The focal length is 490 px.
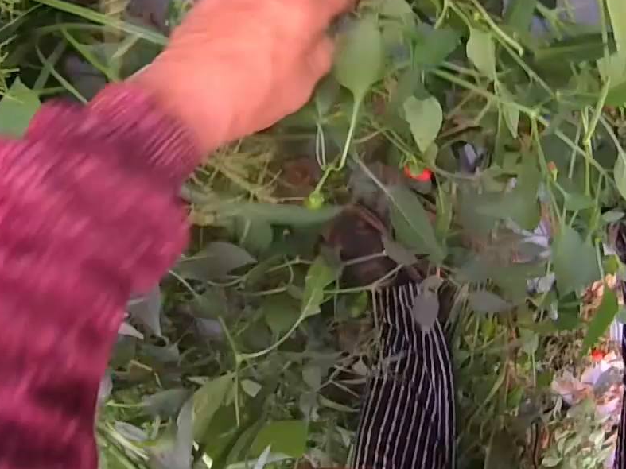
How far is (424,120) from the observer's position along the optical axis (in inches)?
13.38

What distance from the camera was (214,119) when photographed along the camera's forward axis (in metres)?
0.203

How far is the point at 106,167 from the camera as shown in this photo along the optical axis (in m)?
0.163

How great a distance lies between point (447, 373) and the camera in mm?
533

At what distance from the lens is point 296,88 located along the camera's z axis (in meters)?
0.229

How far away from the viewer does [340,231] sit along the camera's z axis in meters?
0.644

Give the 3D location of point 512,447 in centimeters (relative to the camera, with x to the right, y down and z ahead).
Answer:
(22.3, 23.9, 48.4)

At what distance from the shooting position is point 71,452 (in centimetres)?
16.2

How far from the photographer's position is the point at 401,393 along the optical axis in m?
0.525

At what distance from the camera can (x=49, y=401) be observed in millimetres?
154
